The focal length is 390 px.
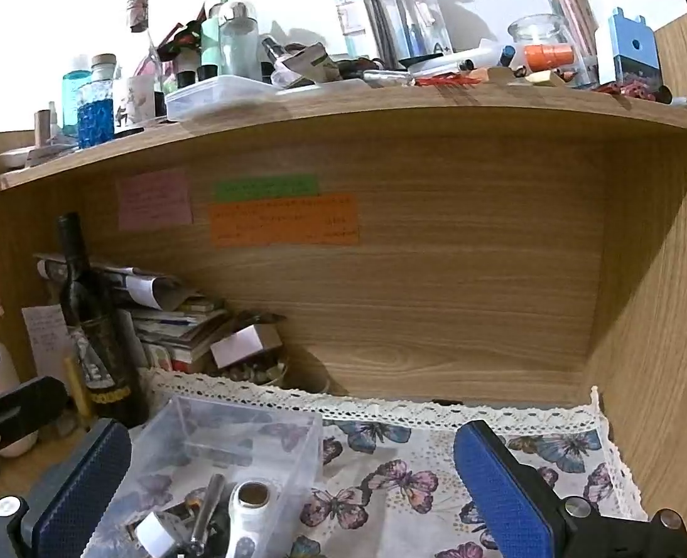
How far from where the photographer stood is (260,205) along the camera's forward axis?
49.8cm

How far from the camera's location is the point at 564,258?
427 millimetres

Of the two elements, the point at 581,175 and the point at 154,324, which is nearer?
the point at 581,175

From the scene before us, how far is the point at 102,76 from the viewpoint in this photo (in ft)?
1.04

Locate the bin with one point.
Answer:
(294, 435)

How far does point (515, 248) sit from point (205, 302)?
0.42m

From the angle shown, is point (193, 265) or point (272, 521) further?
point (193, 265)

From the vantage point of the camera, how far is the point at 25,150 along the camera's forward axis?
36.6 centimetres

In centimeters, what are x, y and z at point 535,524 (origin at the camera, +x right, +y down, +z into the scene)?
(4.3, 5.0, 6.3)

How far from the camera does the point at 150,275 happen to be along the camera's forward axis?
44.3 centimetres

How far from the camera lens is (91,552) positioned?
22.6cm

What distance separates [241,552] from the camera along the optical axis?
0.24 metres

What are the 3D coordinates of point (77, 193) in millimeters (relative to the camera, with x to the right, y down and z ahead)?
(-446, -161, 540)

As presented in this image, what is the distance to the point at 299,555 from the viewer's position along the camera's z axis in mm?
260

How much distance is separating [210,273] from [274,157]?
0.639 feet

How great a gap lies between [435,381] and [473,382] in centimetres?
5.3

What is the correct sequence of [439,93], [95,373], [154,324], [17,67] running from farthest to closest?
[17,67]
[154,324]
[95,373]
[439,93]

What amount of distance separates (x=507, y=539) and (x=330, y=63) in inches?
10.26
